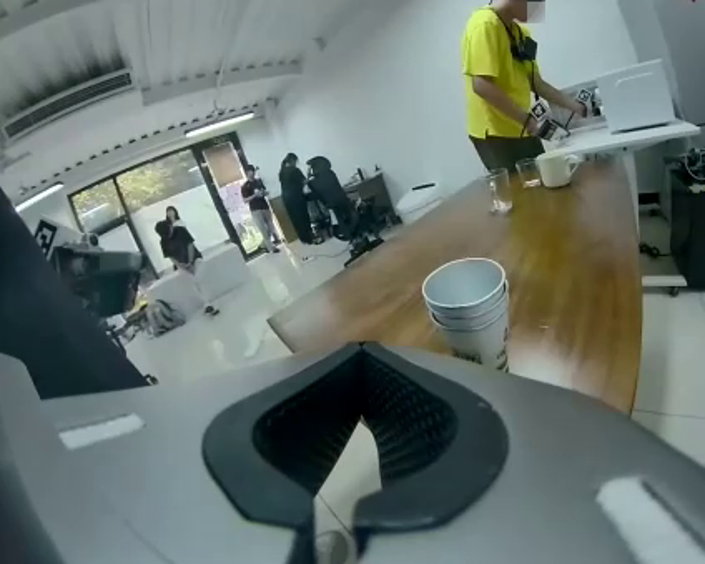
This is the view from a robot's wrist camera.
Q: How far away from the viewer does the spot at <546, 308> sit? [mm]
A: 273 millimetres.
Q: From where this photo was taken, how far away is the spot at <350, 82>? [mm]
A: 2603 millimetres.
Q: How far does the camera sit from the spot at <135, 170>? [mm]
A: 3595 millimetres.
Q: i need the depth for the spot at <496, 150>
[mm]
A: 1032 millimetres.
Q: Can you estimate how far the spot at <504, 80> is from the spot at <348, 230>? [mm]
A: 1768 millimetres.
